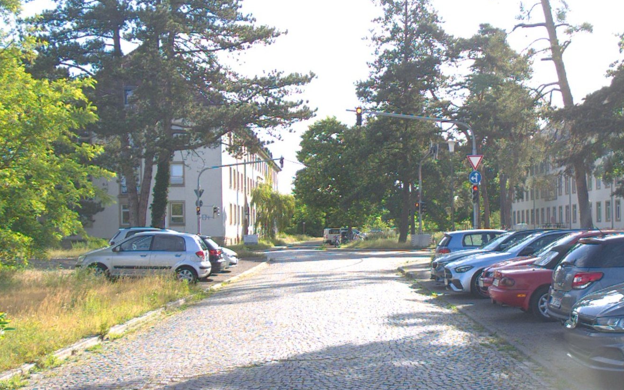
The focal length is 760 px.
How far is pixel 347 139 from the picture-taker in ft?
262

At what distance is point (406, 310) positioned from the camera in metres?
14.5

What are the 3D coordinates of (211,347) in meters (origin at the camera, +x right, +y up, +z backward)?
(-1.35, -1.95, -10.30)

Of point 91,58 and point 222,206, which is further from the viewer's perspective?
point 222,206

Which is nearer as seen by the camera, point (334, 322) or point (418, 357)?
point (418, 357)

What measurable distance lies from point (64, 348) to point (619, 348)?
6.91 m

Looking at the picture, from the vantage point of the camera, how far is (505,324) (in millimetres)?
12317

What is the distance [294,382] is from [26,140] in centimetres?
1504

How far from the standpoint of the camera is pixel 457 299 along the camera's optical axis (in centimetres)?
1692

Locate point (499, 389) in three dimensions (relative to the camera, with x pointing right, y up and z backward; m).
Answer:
(1.84, -1.83, -7.35)

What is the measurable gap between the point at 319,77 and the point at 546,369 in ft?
120

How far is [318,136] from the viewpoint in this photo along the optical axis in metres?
80.4

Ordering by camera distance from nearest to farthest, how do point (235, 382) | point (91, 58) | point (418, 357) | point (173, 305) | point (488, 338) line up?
point (235, 382), point (418, 357), point (488, 338), point (173, 305), point (91, 58)

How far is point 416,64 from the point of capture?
61722mm

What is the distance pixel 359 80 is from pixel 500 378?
203 ft

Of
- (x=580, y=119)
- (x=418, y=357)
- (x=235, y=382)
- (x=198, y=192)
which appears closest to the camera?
(x=235, y=382)

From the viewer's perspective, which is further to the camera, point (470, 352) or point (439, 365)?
point (470, 352)

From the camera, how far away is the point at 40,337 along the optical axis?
10.0 metres

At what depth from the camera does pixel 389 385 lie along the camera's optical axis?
7541 mm

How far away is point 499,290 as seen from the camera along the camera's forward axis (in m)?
12.9

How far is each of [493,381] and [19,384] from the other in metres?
5.05

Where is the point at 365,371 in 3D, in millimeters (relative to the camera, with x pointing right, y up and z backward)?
(572, -1813, -8118)

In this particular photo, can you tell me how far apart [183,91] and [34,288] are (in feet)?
85.5
